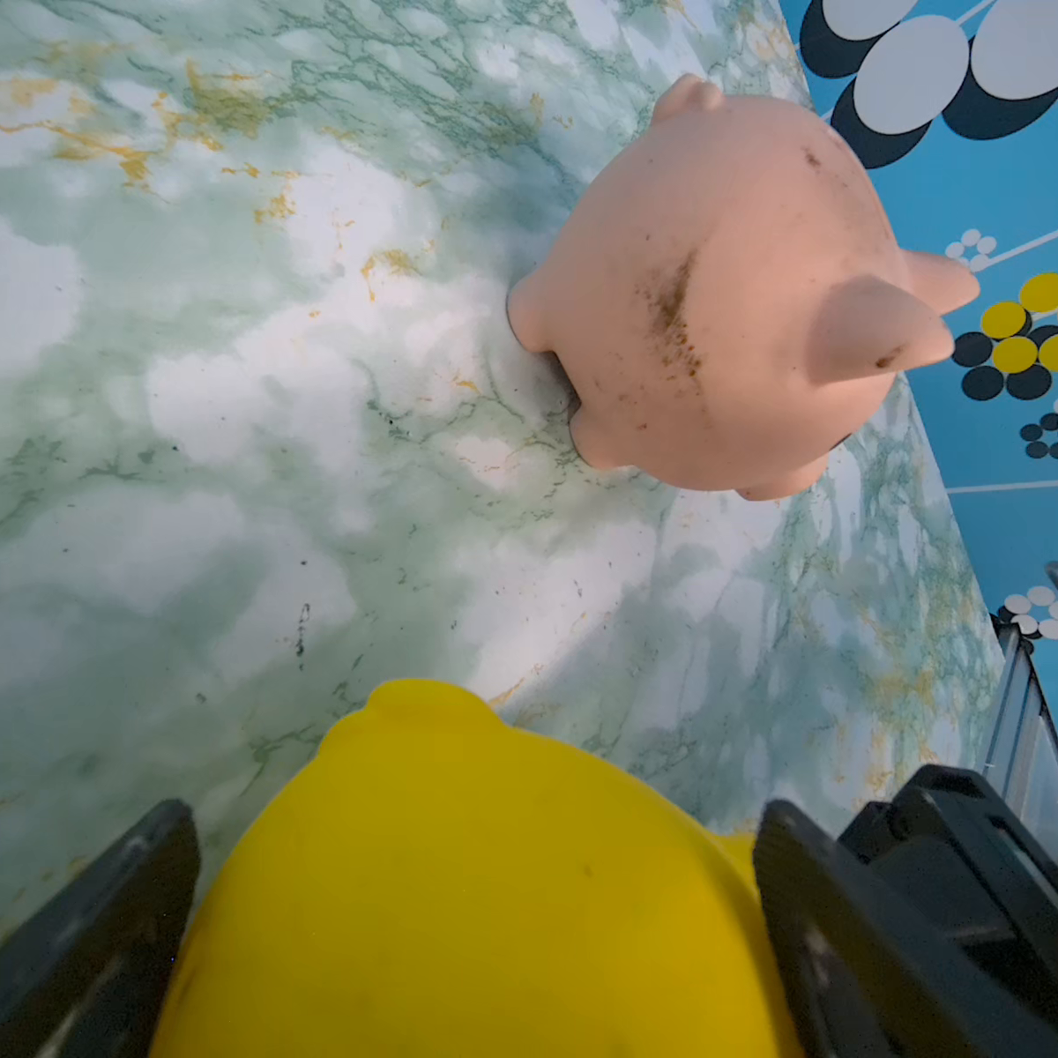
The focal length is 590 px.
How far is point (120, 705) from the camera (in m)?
0.116
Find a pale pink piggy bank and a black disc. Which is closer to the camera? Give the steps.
Pale pink piggy bank: at (731, 306), depth ≈ 15.6 cm
Black disc: at (984, 383), depth ≈ 51.2 cm
Compare the depths: 15.6 < 51.2
Closer to the camera: pale pink piggy bank
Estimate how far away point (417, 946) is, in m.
0.068
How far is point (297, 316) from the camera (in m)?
0.154
